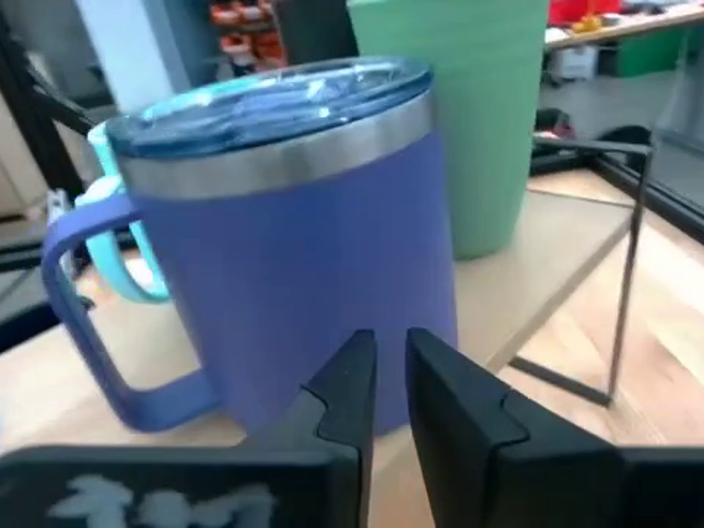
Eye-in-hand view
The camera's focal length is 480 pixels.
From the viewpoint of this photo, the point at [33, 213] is 350.4 centimeters away.
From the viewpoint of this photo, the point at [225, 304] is 12.6 centimeters away.
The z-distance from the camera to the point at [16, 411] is 20.0 centimeters.
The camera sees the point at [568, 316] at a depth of 40.8 centimeters.
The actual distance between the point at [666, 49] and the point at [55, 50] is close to 539.1 centimeters.
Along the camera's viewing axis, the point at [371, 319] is 13.3 centimeters out.
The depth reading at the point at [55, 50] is 431.8 centimeters.
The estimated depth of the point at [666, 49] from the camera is 396.1 centimeters.
